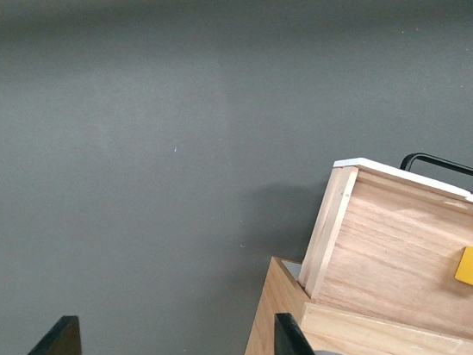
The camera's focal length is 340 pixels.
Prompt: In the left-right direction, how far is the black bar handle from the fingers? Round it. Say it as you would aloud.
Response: twelve inches to the right

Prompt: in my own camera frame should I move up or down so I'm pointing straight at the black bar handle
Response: up

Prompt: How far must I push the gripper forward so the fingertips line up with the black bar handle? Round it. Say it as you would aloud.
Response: ten inches

